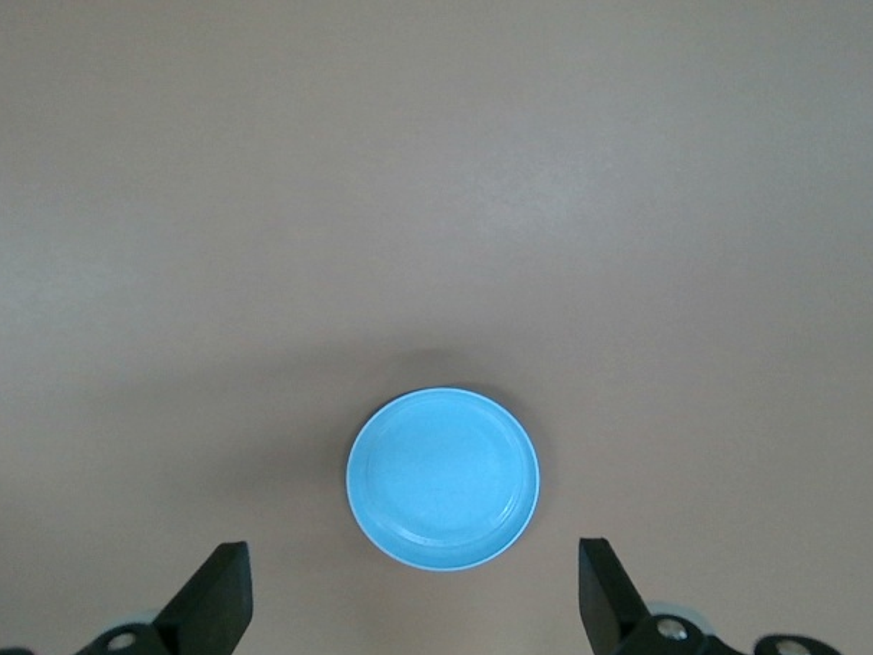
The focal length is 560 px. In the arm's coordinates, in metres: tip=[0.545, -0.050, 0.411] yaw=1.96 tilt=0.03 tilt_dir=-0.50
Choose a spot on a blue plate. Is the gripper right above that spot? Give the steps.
Blue plate: pixel (444, 480)
Where the gripper would land: (447, 350)
Gap right in the image ≈ -0.005 m
Gap up in the image ≈ -0.138 m
Image right, in the arm's axes = (cos(yaw), sin(yaw)) = (cos(1.96), sin(1.96)) = (-0.379, 0.925)
Image up, in the arm's axes = (-sin(yaw), cos(yaw)) = (-0.925, -0.379)
Move = gap right × image right + gap up × image up = -0.005 × (-0.379, 0.925) + (-0.138) × (-0.925, -0.379) = (0.130, 0.048) m
Target = tip + move = (0.545, -0.050) + (0.130, 0.048) = (0.675, -0.002) m
Length of the move = √(0.130² + 0.048²) = 0.139 m
Lined up (within 0.02 m)? 0.139 ≥ 0.02, so no
